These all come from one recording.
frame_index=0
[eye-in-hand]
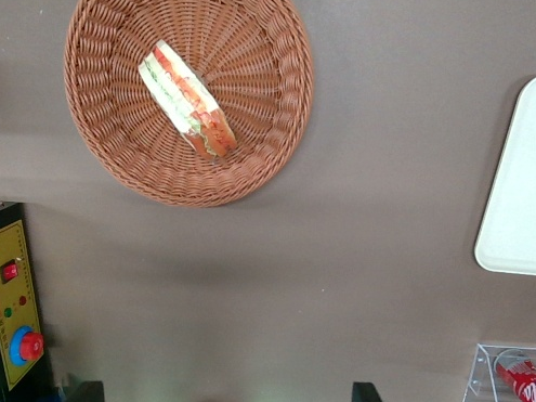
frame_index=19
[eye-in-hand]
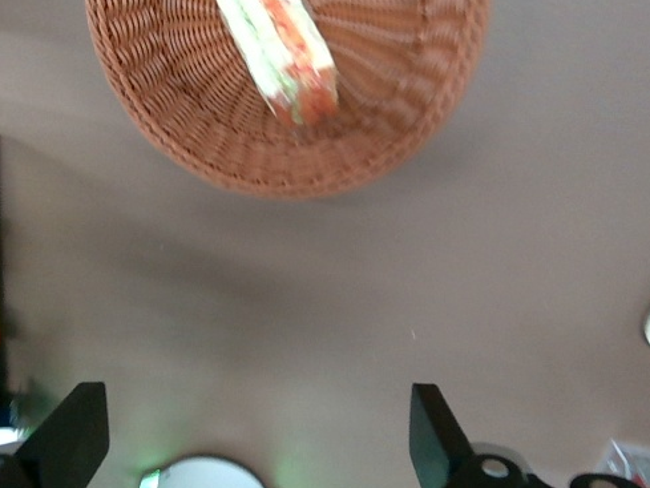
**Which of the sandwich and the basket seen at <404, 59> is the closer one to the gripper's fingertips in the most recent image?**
sandwich

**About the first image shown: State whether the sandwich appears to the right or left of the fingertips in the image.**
left

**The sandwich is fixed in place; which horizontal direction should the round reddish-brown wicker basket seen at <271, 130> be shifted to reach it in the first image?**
left

